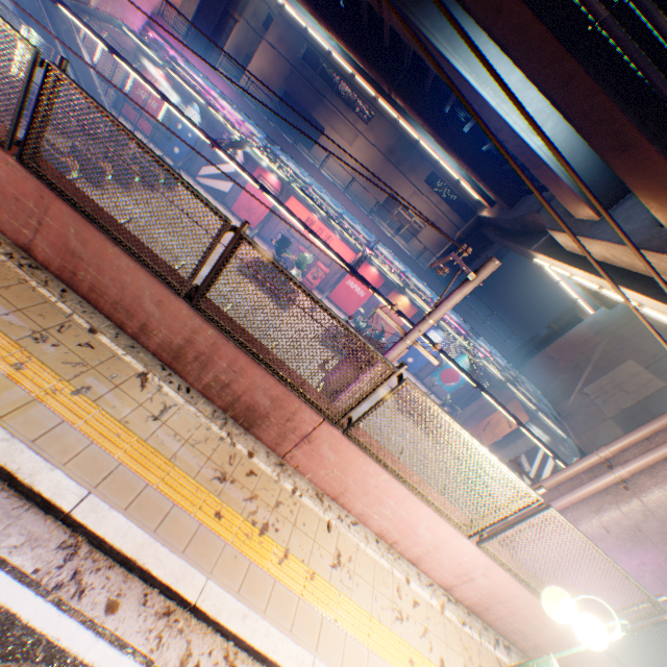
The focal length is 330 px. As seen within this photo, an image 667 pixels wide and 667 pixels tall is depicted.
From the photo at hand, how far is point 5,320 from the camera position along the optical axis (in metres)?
3.63

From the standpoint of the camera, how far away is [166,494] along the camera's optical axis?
11.5 ft

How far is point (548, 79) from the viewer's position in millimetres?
8125

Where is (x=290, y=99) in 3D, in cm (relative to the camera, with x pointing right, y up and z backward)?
(-560, 3030, -4319)

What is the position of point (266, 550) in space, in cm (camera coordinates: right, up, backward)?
(-76, -247, -379)

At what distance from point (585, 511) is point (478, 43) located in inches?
556

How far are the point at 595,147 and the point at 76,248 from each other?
39.0 ft

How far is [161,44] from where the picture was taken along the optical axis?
16172 mm

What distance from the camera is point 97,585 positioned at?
9.31ft

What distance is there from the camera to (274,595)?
3527 mm

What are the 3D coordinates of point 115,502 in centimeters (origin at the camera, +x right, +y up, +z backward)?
(-206, -160, -315)

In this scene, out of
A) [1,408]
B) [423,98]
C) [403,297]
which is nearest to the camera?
[1,408]

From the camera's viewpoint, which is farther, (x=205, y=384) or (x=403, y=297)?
(x=403, y=297)

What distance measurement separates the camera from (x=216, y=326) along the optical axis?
13.6 feet

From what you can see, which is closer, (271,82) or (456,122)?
(456,122)

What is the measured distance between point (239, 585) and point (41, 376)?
2962 millimetres

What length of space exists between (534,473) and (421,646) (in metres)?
17.7

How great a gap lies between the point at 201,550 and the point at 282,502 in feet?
3.98

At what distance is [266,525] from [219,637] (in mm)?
1059

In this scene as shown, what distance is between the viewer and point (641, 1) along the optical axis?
6.23 meters

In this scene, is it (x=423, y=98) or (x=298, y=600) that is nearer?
(x=298, y=600)

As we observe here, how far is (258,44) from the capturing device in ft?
147

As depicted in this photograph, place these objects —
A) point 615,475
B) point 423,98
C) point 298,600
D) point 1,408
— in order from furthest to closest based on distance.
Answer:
point 423,98 → point 615,475 → point 298,600 → point 1,408
